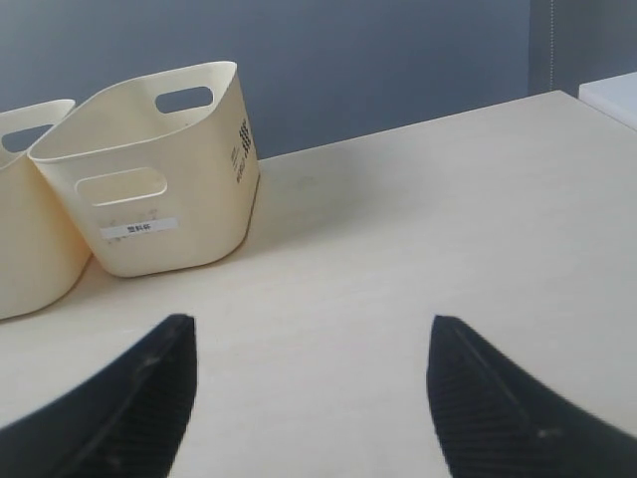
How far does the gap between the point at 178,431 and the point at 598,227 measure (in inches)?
16.12

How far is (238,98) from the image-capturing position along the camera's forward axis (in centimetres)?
55.0

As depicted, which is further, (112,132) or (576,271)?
(112,132)

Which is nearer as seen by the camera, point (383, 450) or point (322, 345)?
point (383, 450)

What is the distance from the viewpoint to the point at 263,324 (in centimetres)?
40.1

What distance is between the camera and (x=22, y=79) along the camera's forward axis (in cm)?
89.8

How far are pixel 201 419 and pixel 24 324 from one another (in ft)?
0.797

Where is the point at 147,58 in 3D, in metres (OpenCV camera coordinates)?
(-0.304, -0.287, 0.889)

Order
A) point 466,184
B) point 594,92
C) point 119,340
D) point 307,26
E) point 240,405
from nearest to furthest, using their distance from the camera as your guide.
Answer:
point 240,405
point 119,340
point 466,184
point 594,92
point 307,26

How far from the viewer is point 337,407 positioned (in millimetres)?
319

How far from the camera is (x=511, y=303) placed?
0.364 metres

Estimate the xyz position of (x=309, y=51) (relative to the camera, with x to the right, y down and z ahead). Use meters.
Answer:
(-0.014, -0.304, 0.897)

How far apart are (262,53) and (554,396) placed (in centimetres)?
88.7

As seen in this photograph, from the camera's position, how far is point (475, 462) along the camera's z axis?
0.092m

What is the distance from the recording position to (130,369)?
0.088m

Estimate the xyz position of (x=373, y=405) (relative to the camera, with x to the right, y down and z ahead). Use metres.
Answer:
(0.036, 0.120, 0.315)

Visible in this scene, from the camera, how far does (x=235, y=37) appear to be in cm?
87.7

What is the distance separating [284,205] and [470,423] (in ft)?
1.544

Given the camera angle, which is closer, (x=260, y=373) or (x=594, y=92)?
(x=260, y=373)

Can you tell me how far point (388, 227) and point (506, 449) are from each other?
1.324 feet

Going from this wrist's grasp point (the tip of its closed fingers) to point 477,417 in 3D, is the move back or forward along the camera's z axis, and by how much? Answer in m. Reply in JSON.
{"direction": "back", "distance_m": 0.029}

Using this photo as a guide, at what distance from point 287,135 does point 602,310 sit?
72.5 cm

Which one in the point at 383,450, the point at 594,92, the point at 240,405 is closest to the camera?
the point at 383,450

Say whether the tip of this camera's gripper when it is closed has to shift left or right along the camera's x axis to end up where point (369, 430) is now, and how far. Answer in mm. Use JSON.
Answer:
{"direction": "right", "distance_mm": 33}

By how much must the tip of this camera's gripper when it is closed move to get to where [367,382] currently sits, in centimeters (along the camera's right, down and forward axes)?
(3.5, 7.9, 21.1)

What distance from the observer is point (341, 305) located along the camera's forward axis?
1.311 feet

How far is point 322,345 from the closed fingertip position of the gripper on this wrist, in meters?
0.255
